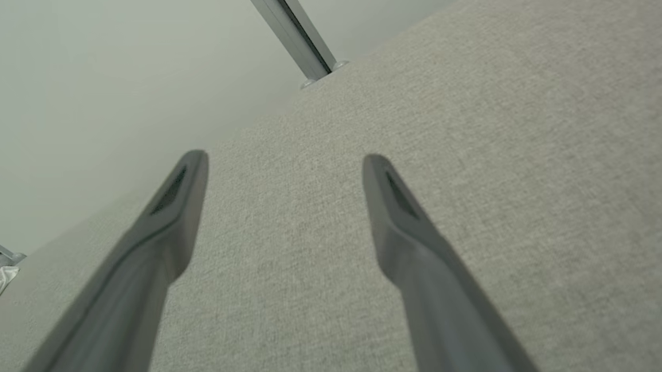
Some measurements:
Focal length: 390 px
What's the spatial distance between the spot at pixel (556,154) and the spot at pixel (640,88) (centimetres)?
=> 5
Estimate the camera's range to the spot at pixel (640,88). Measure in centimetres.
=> 20
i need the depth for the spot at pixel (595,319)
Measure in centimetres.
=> 15
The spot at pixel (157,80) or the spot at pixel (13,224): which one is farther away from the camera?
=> spot at pixel (13,224)
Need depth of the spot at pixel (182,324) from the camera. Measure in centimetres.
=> 25
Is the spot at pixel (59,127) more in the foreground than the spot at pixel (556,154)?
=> no
